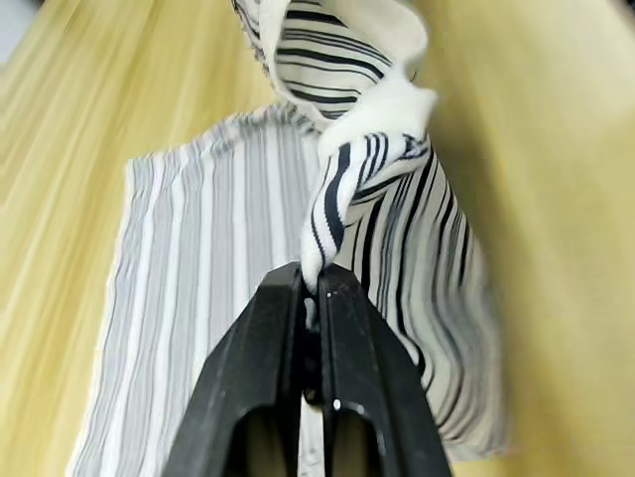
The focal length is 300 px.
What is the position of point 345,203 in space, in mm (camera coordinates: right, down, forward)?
(7, -15, 85)

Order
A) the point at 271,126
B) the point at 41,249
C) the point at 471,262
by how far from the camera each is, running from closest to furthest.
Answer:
the point at 471,262 < the point at 271,126 < the point at 41,249

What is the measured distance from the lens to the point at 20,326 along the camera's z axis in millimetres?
311

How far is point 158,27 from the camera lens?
1.525 ft

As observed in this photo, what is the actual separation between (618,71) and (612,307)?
0.151 meters

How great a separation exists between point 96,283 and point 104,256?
0.028 metres

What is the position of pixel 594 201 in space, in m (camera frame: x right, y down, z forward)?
(0.147, -0.029, 0.159)

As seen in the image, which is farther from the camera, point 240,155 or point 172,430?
point 240,155

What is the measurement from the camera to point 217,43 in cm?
37.7

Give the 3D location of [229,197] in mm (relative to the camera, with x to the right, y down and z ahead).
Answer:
(-79, -51, 265)

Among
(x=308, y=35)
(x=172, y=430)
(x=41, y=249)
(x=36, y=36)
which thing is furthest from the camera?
(x=36, y=36)

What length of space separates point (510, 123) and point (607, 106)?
0.051 m

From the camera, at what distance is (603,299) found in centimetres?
14.2

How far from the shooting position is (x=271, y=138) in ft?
0.885

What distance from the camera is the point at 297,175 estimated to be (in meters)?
0.245

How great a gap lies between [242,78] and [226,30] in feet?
0.373

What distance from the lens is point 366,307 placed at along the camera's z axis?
67mm

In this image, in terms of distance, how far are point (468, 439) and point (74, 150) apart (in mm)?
542

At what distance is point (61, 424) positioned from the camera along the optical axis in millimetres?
240

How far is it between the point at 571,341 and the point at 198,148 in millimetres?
326

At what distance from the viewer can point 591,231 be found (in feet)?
0.508

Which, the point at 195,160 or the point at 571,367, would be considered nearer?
the point at 571,367

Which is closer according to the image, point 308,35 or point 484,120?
point 308,35
